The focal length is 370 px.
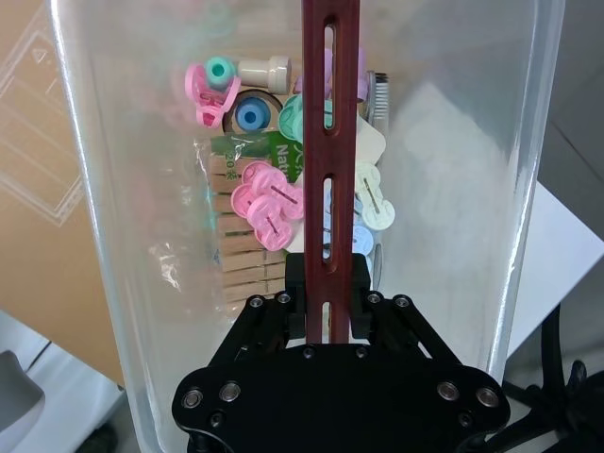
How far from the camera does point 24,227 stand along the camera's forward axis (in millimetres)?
437

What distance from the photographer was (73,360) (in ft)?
2.086

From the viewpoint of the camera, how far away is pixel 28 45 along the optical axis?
1.305ft

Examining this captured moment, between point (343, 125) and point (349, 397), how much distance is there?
96 millimetres

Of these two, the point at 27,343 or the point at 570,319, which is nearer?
the point at 27,343

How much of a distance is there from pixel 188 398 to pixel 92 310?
0.425m

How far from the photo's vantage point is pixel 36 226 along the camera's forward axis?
438 mm

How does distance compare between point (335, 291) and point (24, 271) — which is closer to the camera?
point (335, 291)

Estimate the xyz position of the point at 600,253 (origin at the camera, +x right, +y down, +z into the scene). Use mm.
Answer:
(362, 31, 441)

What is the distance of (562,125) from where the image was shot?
93.5 cm

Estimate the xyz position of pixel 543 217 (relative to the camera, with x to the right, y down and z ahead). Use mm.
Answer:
(290, -12, 437)

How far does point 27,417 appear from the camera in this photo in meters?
0.479

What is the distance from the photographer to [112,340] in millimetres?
472

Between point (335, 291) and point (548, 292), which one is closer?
point (335, 291)

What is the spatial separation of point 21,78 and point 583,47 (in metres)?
1.127

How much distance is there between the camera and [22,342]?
594 millimetres

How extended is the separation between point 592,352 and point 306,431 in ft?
4.285

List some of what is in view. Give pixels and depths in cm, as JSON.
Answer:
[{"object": "bar", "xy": [328, 141], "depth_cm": 14.4}]
